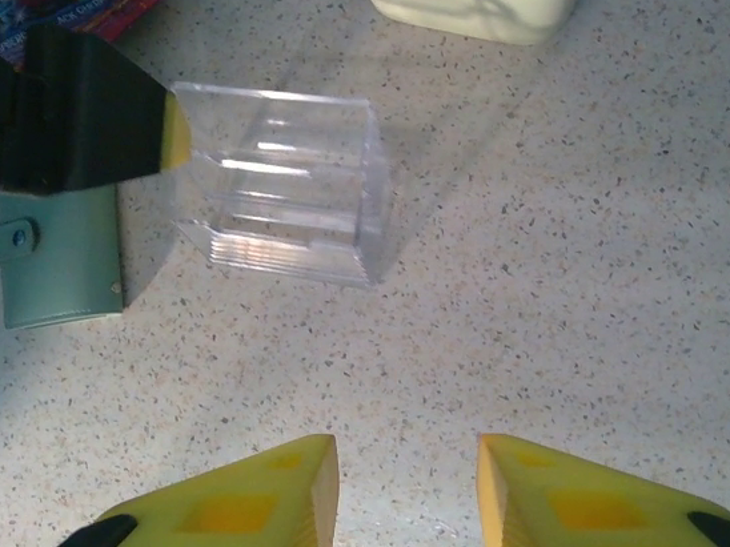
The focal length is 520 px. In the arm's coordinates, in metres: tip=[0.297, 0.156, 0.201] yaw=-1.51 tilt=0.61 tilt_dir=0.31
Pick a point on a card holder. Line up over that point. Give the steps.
Card holder: pixel (55, 242)
Where the gripper would land: (466, 378)
Gap right in the image ≈ -0.238 m
Gap up in the image ≈ 0.079 m
Image right, in the arm's axes = (cos(yaw), sin(yaw)) = (cos(-1.51), sin(-1.51)) = (0.061, -0.998)
Image up, in the arm's axes = (-sin(yaw), cos(yaw)) = (0.998, 0.061)
Move = gap right × image right + gap up × image up = -0.238 × (0.061, -0.998) + 0.079 × (0.998, 0.061) = (0.064, 0.242) m
Goal = tip + move = (0.297, 0.156) + (0.064, 0.242) = (0.361, 0.398) m
Length of the move = √(0.064² + 0.242²) = 0.250 m
Lined up before the move (within 0.02 m)? 0.250 ≥ 0.02, so no
